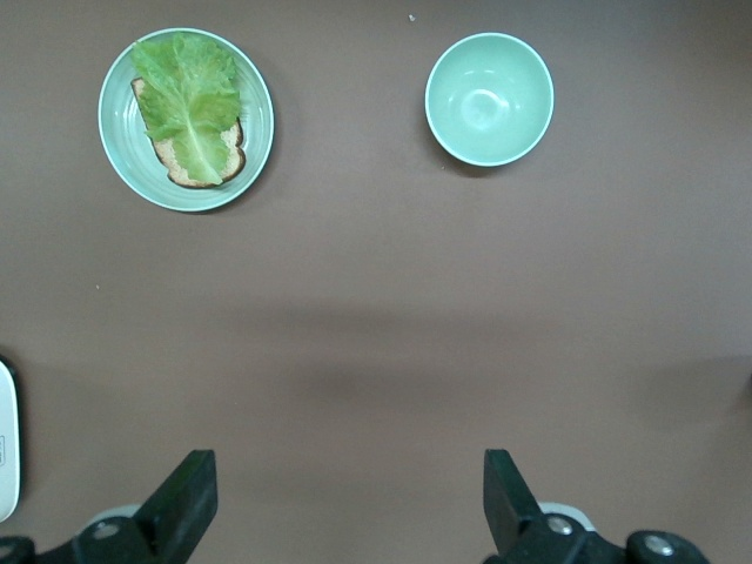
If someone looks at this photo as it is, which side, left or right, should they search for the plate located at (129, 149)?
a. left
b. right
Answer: a.
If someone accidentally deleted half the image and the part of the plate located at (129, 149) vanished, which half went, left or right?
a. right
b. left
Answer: b.
